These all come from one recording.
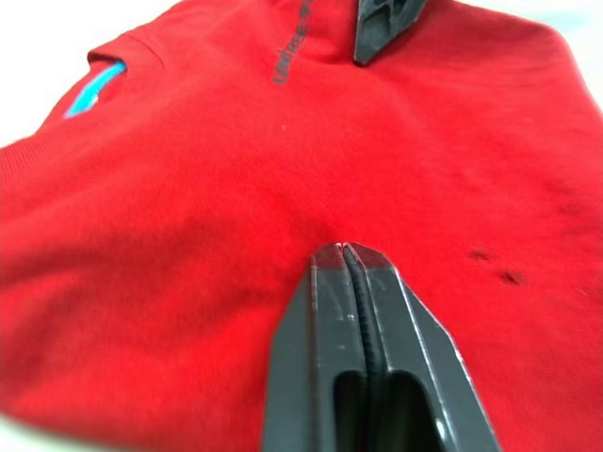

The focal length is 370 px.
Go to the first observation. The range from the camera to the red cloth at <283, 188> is 10.4 cm.
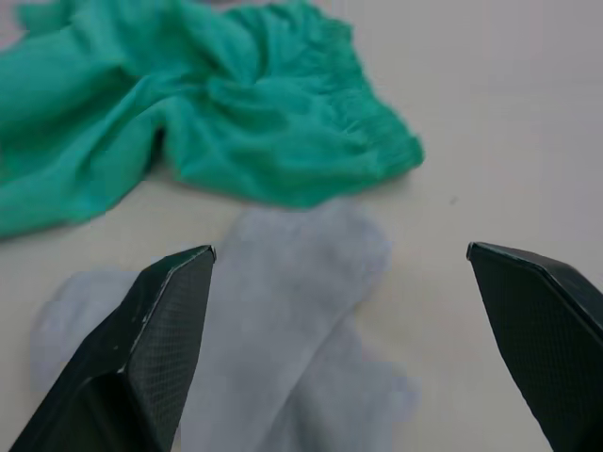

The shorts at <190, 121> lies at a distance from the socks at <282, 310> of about 14.9 cm.
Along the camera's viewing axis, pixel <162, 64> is 26.3 cm out.
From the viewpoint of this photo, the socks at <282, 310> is 17.5 cm away.
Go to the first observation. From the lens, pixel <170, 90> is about 12.9 cm away.
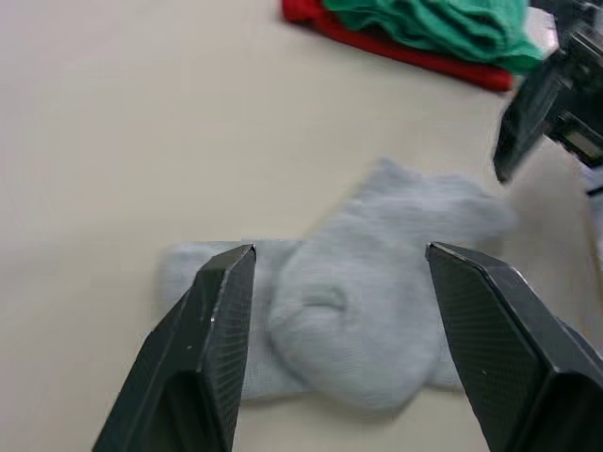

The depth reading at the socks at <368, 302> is 17.6 cm.
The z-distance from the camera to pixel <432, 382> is 15.7 cm.
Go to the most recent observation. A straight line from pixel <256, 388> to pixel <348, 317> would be 5.0 cm long.
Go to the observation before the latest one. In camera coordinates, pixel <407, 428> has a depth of 14.3 cm.
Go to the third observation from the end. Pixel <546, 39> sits 15.3 cm from the camera.
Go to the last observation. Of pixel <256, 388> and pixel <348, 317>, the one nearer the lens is pixel <256, 388>.
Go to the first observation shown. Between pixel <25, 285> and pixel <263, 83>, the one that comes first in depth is pixel <25, 285>.
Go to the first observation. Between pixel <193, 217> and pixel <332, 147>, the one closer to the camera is pixel <193, 217>.
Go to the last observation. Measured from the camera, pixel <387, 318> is 17.2 cm away.
